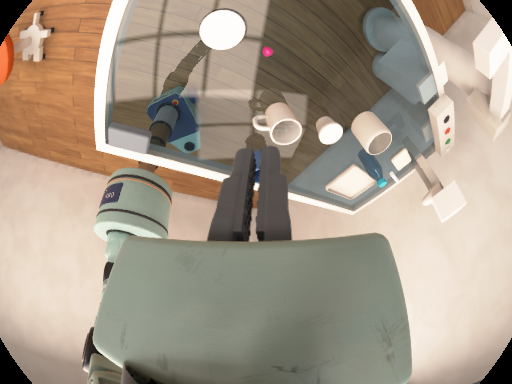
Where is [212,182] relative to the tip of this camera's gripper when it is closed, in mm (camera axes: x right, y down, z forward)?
(-577, -86, 2165)

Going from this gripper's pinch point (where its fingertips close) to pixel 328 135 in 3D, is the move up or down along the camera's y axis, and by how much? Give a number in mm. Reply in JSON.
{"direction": "up", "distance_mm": 119}

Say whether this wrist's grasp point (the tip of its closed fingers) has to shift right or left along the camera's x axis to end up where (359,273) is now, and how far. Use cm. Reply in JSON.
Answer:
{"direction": "right", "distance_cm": 2.1}

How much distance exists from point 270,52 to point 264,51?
12 millimetres

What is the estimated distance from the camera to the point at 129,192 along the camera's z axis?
0.552 meters

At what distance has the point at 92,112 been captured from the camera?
3.565ft

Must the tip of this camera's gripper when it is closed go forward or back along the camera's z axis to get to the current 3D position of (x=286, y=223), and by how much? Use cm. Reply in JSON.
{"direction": "back", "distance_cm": 6.5}

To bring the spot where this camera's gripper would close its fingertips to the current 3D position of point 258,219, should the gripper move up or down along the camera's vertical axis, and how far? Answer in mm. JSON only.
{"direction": "down", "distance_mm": 50}

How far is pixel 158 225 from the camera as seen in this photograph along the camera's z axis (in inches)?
23.77

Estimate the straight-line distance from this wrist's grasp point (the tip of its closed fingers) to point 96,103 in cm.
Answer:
48.7

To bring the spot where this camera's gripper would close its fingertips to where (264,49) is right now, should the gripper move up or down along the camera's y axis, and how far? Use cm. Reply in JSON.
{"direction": "up", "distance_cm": 25.2}

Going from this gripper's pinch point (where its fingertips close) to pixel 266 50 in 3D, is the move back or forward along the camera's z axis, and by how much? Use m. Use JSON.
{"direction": "forward", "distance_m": 0.151}

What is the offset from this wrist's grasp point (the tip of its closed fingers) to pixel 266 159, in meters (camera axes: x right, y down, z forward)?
(0.003, 0.021, -0.033)

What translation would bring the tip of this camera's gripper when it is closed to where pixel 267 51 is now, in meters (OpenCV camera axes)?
(0.020, -0.246, 0.152)

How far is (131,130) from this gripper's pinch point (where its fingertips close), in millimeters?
430

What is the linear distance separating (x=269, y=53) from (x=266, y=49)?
11 mm

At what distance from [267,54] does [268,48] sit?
0.045 feet

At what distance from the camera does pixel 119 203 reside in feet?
1.682

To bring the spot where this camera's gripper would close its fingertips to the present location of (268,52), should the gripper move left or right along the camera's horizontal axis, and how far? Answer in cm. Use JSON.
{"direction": "right", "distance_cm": 2.2}

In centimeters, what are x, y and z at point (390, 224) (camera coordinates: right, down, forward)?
(118.1, 28.5, 123.0)
